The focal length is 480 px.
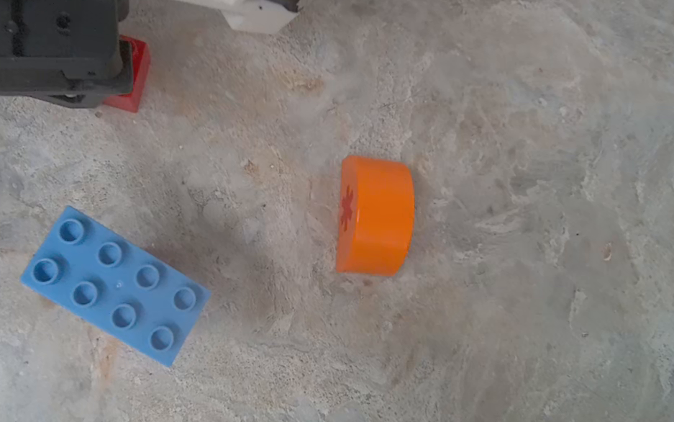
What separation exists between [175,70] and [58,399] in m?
0.177

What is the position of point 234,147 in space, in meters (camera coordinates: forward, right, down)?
(0.283, -0.061, -0.034)

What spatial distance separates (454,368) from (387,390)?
0.045 metres

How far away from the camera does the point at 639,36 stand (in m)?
0.371

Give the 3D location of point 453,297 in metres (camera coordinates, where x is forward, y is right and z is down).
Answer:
(0.302, 0.071, 0.050)

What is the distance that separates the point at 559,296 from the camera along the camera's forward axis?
1.053ft

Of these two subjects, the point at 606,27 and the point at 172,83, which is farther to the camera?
the point at 606,27

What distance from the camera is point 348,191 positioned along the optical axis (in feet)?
0.905

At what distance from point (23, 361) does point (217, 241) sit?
0.111 m

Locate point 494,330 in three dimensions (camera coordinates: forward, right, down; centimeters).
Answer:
(30.6, 9.7, 7.0)

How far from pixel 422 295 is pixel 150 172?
174 millimetres

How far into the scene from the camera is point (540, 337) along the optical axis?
0.313m

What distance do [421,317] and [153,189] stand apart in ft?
0.564

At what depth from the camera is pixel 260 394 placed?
0.265 metres

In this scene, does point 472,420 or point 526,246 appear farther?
point 526,246

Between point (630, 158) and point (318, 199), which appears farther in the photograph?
point (630, 158)

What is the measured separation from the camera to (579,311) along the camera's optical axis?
32.3 cm

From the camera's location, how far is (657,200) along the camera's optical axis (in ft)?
1.153

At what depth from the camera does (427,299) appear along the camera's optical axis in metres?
0.298

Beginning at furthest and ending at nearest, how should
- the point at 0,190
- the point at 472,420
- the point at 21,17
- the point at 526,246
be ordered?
the point at 526,246, the point at 472,420, the point at 0,190, the point at 21,17

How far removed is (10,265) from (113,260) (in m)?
0.101

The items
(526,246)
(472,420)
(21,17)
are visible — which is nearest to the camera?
(21,17)

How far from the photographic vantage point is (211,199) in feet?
0.902
